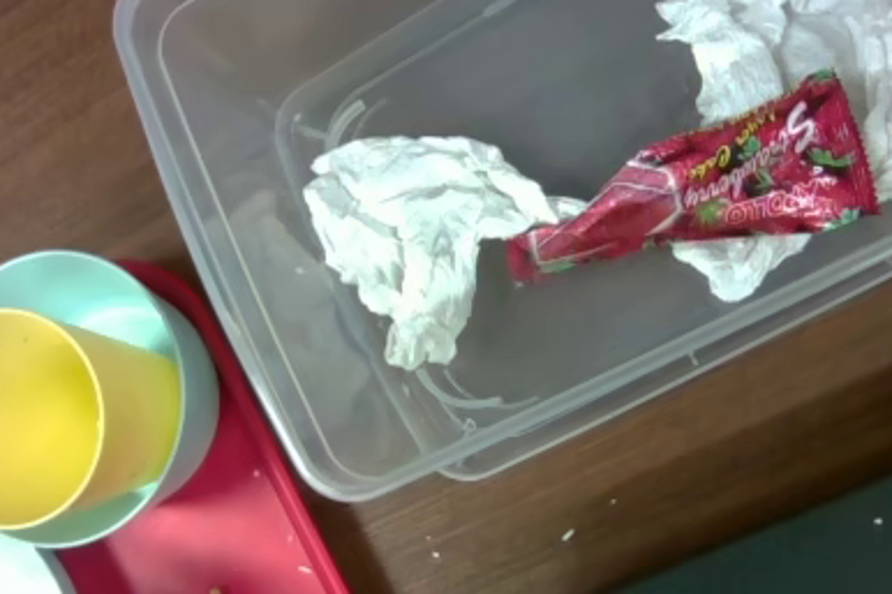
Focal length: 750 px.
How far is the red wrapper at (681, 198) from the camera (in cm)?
27.0
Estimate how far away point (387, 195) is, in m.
0.299
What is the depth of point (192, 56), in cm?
25.5
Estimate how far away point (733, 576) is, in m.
0.298
